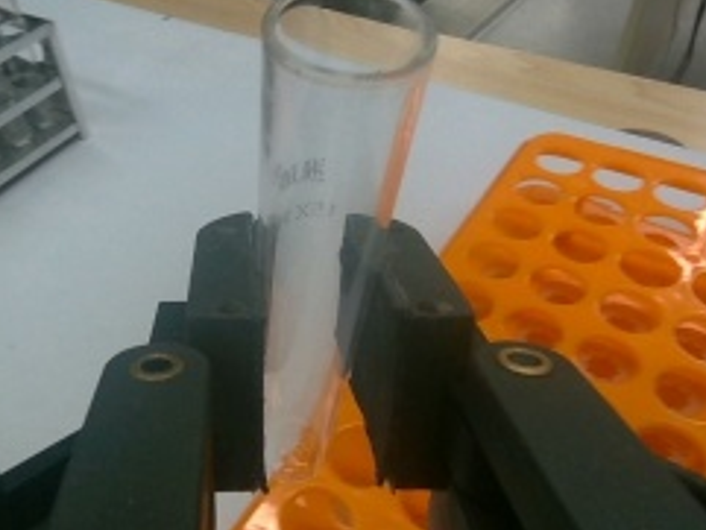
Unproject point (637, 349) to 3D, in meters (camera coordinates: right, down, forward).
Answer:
(0.084, 0.026, 0.205)

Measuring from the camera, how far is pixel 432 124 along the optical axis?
0.379 metres

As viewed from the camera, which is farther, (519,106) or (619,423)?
(519,106)

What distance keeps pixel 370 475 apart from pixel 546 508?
0.123 meters

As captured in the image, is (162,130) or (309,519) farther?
(162,130)

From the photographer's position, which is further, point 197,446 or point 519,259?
point 519,259

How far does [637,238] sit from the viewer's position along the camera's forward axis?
9.48 inches

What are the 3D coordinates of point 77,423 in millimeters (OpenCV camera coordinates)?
(-107, 62, 235)

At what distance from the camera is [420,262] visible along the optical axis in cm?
9.0

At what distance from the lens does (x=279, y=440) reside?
102 millimetres

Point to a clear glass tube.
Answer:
[326,200]

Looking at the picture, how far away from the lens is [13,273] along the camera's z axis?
0.290 metres

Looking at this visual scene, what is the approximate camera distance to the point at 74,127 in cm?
36.0

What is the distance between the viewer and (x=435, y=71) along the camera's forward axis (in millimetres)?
461

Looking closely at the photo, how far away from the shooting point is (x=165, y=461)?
5.7 cm

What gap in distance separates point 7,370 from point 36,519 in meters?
0.221

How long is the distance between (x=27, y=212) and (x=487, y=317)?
0.812 feet
